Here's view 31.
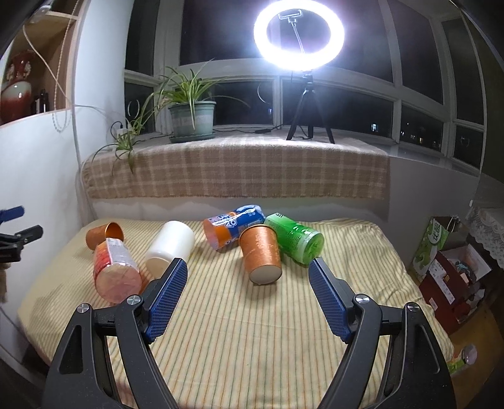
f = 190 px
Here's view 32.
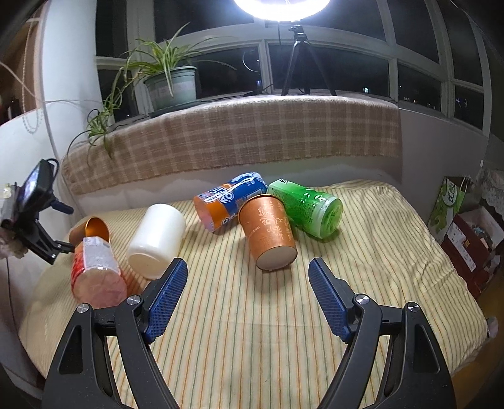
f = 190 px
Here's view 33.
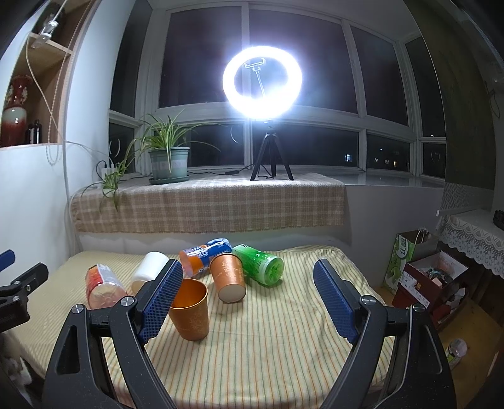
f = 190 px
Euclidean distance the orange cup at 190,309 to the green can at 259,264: 0.187 m.
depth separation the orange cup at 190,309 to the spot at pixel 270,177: 0.428 m.
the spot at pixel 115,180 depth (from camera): 0.437 m.
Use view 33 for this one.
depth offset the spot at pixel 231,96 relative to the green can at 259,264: 0.179 m.
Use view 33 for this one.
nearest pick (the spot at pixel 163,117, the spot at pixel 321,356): The spot at pixel 321,356.
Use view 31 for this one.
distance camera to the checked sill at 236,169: 0.446 m.
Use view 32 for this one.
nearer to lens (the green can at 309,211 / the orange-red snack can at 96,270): The orange-red snack can.
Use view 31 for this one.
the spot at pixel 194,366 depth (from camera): 0.169 m.
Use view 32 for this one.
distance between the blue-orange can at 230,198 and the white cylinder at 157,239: 0.130 m.
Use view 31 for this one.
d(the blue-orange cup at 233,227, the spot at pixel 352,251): 0.247 m.
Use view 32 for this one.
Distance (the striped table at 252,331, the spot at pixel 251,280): 0.068 m.
